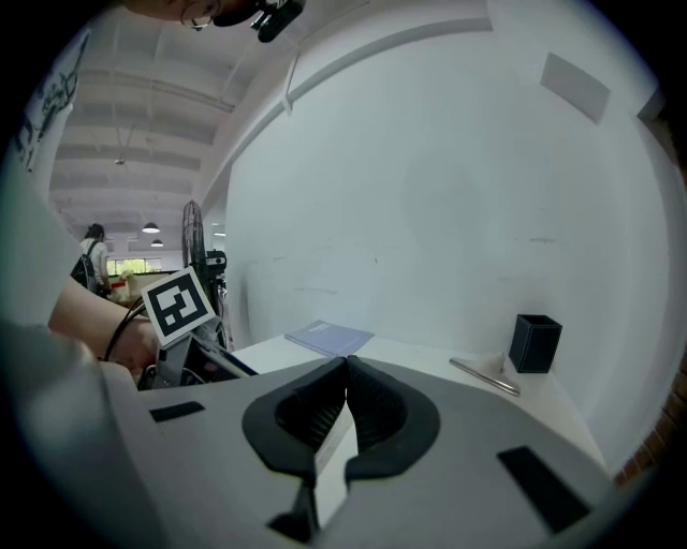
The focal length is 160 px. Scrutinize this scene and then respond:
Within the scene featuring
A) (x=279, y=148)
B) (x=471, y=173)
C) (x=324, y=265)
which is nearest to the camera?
(x=471, y=173)

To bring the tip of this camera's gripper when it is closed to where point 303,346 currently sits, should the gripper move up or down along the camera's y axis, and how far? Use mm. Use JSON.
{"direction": "down", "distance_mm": 175}

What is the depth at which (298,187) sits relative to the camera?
74.9 cm

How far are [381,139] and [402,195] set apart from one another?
254 mm

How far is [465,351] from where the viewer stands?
1.242 ft

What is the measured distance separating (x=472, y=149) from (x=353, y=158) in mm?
423

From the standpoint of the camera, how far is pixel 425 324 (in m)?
0.45

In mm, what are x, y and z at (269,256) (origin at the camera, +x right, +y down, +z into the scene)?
(-449, -103, 920)

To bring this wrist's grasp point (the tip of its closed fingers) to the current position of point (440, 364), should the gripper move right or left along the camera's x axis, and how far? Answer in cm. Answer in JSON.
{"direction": "right", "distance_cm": 25.1}

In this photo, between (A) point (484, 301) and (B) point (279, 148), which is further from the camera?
(B) point (279, 148)

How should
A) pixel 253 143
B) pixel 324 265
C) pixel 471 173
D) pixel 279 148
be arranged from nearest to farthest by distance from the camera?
pixel 471 173 < pixel 324 265 < pixel 279 148 < pixel 253 143

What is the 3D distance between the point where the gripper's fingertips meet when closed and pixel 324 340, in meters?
0.43

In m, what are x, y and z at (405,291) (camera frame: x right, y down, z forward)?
(0.186, 0.053, 0.481)

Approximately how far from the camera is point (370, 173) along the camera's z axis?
52.8 cm

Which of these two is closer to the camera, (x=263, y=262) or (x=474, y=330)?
(x=474, y=330)

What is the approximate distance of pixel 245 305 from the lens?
3.937ft

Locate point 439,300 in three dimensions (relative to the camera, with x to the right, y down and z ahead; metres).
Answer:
(0.271, 0.077, 0.424)

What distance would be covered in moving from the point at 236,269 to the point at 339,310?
1.15m

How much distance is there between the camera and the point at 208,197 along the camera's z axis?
2.08 metres

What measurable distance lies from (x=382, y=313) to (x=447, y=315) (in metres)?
0.20

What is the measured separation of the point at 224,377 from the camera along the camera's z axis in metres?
0.14

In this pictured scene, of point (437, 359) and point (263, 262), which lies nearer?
point (437, 359)

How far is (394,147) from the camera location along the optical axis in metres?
0.47

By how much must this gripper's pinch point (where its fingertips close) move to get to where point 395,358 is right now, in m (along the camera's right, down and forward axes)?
(0.144, 0.176, 0.293)

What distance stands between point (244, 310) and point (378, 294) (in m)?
1.20

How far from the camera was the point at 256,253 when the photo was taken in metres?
1.03

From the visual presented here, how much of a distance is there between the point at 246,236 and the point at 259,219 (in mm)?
239
